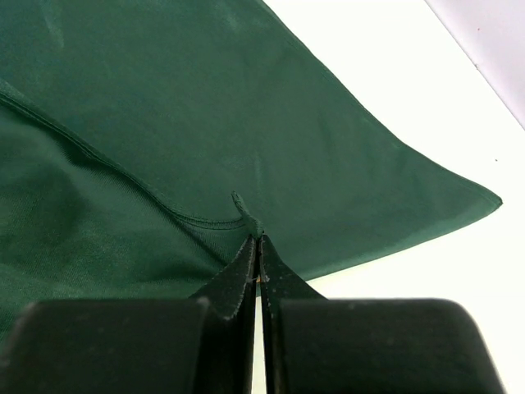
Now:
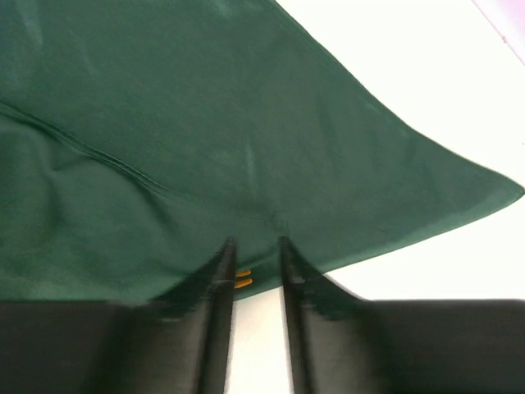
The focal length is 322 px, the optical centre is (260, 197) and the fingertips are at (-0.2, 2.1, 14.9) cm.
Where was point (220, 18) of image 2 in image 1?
[230, 32]
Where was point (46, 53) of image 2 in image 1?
[67, 56]
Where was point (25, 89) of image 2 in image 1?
[45, 89]
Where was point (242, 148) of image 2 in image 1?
[250, 154]
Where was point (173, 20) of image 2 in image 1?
[187, 31]
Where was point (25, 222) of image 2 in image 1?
[40, 222]
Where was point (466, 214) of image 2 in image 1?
[453, 222]
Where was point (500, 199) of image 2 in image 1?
[481, 209]
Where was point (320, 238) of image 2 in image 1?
[323, 241]
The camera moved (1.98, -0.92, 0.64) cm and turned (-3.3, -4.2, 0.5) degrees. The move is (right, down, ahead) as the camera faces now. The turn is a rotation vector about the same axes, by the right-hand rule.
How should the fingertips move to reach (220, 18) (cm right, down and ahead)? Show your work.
In image 1: (230, 32)
Lens distortion: small
Corrected for the turn = (230, 32) rotated by (3.3, 4.2, -0.5) degrees = (252, 9)
Shift in x = 252 - 220 = 32 px
Pixels from centre = 252 - 260 = -8 px
Depth = (focal length * move right - pixels from centre * move ahead) / shift = (322 * 1.98 - (-8) * 0.64) / 32 = (637.56 - (-5.12)) / 32 = 642.68 / 32 = 20.1 cm
Right of the camera ~ -2.6 cm
Down from the camera ~ -11.3 cm
Offset = (right, down, depth) - fingertips = (-2.6, -11.3, 20.1) - (-0.2, 2.1, 14.9) = (-2.4, -13.4, 5.2) cm
Between the fingers? no
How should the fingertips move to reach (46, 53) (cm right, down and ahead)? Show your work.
In image 1: (67, 56)
Lens distortion: small
Corrected for the turn = (67, 56) rotated by (3.3, 4.2, -0.5) degrees = (92, 41)
Shift in x = 92 - 46 = 46 px
Pixels from centre = 92 - 260 = -168 px
Depth = (focal length * move right - pixels from centre * move ahead) / shift = (322 * 1.98 - (-168) * 0.64) / 46 = (637.56 - (-107.52)) / 46 = 745.08 / 46 = 16.2 cm
Right of the camera ~ -11.0 cm
Down from the camera ~ -7.4 cm
Offset = (right, down, depth) - fingertips = (-11.0, -7.4, 16.2) - (-0.2, 2.1, 14.9) = (-10.8, -9.5, 1.3) cm
Between the fingers? no
